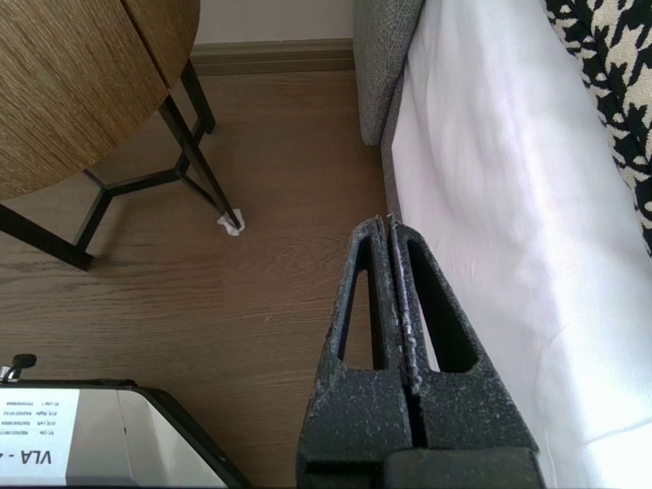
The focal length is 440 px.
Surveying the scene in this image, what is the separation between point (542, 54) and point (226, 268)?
64.7 centimetres

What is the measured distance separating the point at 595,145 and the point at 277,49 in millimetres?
831

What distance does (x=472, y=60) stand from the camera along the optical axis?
0.764 ft

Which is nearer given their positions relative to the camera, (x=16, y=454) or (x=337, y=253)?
(x=16, y=454)

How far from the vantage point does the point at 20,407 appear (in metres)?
0.477

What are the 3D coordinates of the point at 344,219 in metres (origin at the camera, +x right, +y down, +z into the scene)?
(0.033, -0.045, 0.786)

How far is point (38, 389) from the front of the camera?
1.592 ft

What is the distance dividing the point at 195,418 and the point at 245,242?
11.79 inches

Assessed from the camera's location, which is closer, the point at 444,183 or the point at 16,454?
the point at 444,183

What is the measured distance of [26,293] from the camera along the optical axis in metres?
0.772

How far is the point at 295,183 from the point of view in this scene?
812 mm

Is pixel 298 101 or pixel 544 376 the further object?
pixel 298 101

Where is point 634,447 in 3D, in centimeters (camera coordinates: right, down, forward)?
(10.9, 7.2, 14.9)

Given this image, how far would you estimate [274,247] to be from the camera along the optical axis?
0.777 metres

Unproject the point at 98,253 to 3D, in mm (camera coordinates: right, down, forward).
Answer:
(-403, 16, 786)

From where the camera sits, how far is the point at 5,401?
1.573ft

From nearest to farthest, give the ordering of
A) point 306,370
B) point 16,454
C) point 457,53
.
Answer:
1. point 457,53
2. point 16,454
3. point 306,370

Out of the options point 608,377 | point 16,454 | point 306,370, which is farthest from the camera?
point 306,370

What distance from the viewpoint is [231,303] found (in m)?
0.754

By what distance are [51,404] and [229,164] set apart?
49.0cm

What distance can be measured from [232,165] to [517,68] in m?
0.682

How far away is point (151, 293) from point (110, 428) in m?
0.321

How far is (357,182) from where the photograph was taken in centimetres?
81.0
